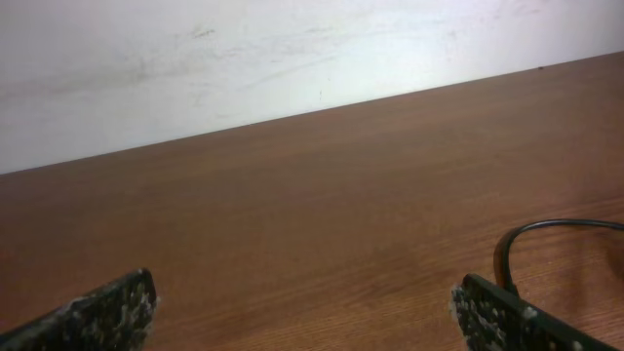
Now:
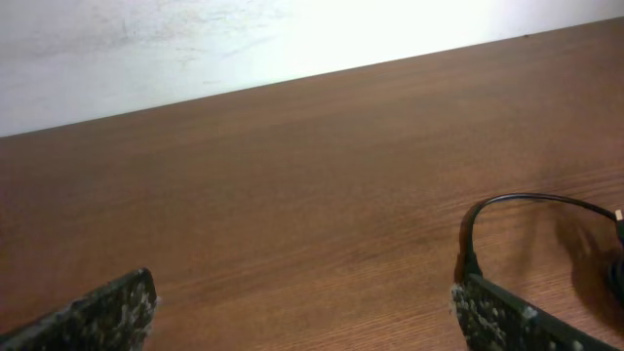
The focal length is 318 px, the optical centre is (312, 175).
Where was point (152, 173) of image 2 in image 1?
[160, 203]
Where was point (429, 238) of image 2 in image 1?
[459, 269]
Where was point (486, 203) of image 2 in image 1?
[520, 230]
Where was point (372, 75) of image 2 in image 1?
[386, 107]
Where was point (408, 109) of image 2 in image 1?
[424, 138]
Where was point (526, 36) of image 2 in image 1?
[540, 68]
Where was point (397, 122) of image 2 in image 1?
[414, 150]
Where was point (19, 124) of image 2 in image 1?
[36, 158]
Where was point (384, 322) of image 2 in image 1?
out of view
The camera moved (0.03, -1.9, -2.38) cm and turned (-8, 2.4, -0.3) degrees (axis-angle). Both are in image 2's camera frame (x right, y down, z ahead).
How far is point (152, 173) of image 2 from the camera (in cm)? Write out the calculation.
Match in image 1: (160, 203)
Lens distortion: small
Corrected for the turn = (160, 203) rotated by (8, -2.4, 0.3) degrees = (144, 158)
Parallax in y = 158 − 173 = -15 px
Pixels from centre = 158 − 175 = -17 px
Depth = (focal length × move down − pixels from centre × move ahead) / parallax = (318 × (-1.9) − (-17) × (-2.38)) / (-15) = (-604.2 − 40.46) / (-15) = -644.66 / (-15) = 43.0 cm
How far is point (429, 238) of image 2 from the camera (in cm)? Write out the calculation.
Match in image 1: (459, 269)
Lens distortion: small
Corrected for the turn = (459, 269) rotated by (8, -2.4, 0.3) degrees = (439, 222)
Parallax in y = 222 − 238 = -16 px
Pixels from centre = 222 − 175 = 47 px
Depth = (focal length × move down − pixels from centre × move ahead) / parallax = (318 × (-1.9) − 47 × (-2.38)) / (-16) = (-604.2 − (-111.86)) / (-16) = -492.34 / (-16) = 30.8 cm
